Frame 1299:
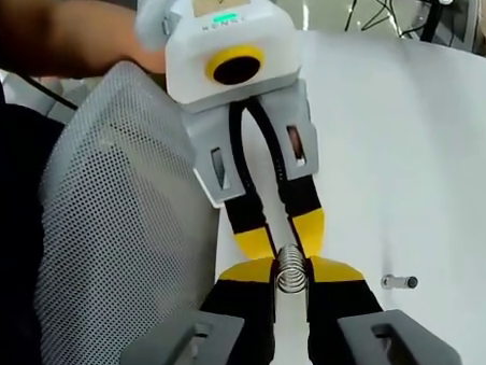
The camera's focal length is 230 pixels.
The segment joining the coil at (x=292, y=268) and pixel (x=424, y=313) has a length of 20.1 cm.
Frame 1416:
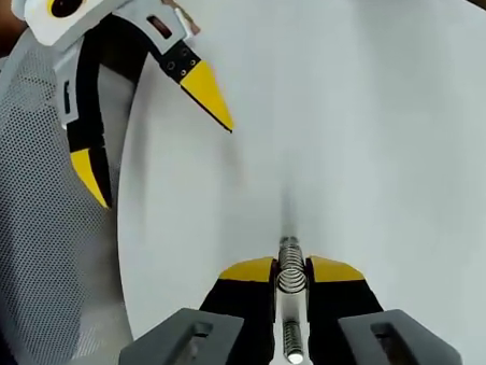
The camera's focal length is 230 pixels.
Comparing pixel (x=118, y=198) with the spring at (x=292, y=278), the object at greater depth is pixel (x=118, y=198).
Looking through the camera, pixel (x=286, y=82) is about 21.7 cm away.
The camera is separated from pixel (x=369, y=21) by 21.4 cm.
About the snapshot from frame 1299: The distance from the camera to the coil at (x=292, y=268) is 11.3 cm.
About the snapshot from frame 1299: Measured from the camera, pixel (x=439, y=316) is 15.0 cm away.
